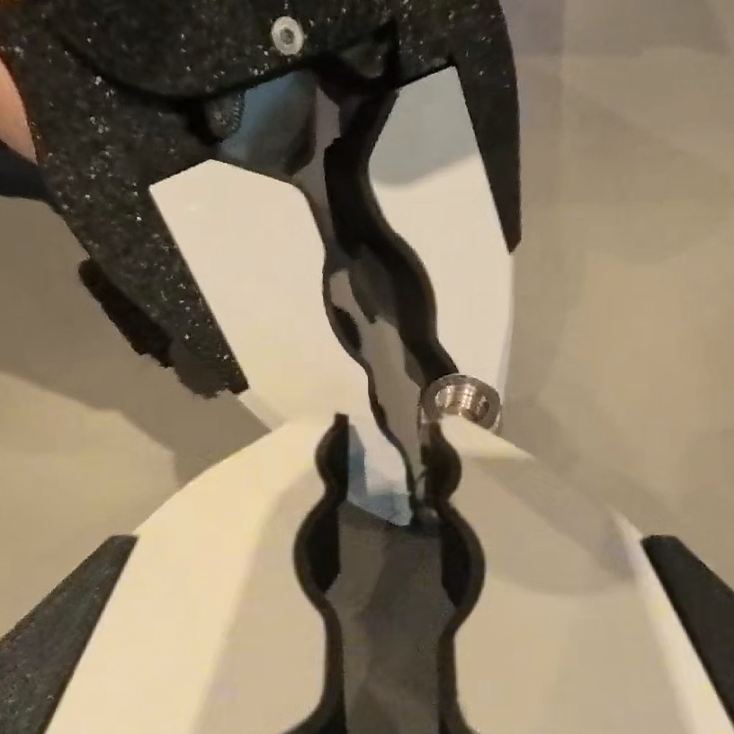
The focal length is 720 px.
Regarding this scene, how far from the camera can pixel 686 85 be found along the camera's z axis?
0.949 feet

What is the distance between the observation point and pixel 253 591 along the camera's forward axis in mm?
83

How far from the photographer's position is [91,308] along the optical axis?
8.47 inches

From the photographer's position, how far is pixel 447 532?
98mm

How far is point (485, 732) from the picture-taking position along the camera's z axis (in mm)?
64

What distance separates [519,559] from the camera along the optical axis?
0.286 feet

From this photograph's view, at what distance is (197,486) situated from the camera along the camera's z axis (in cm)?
10.3

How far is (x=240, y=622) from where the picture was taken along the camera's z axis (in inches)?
3.07

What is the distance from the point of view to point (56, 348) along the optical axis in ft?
0.677
